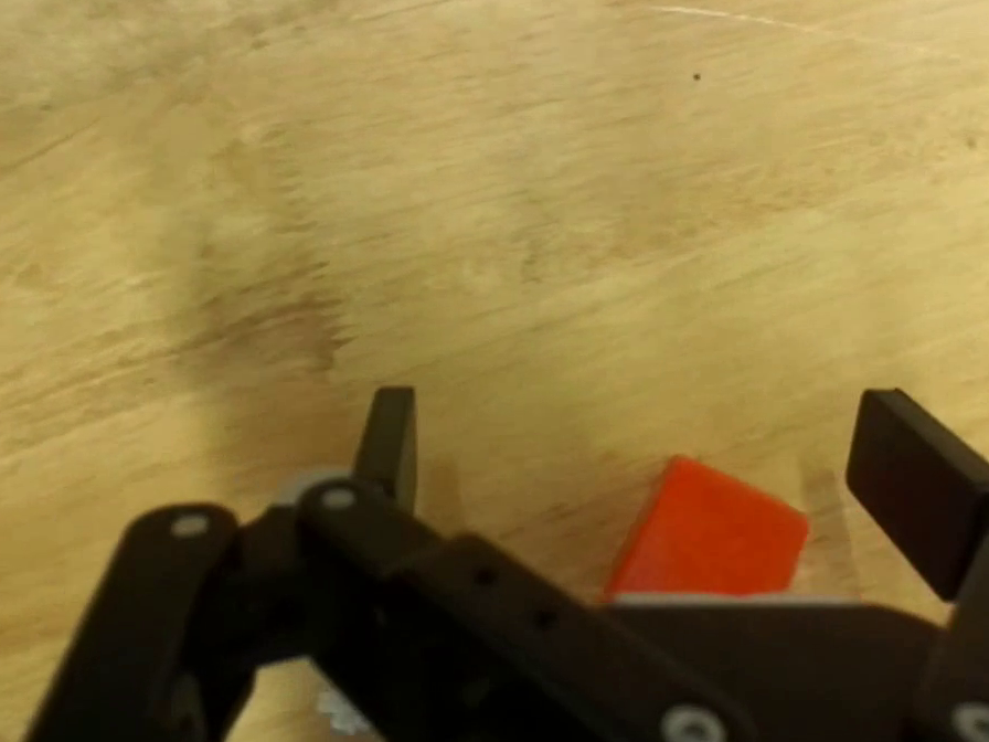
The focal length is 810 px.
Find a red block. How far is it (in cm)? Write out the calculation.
Pixel: (716, 539)
Endpoints: (637, 523), (786, 587)
Span in pixels = √((786 - 637)² + (587 - 523)²) = 162 px
Physical span ≈ 3.5 cm
Distance = focal length × physical span / span in pixels = 810 × 3.5 / 162 = 17.5 cm
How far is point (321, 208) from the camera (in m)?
0.19
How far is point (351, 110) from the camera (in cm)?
19.2
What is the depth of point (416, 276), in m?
0.19
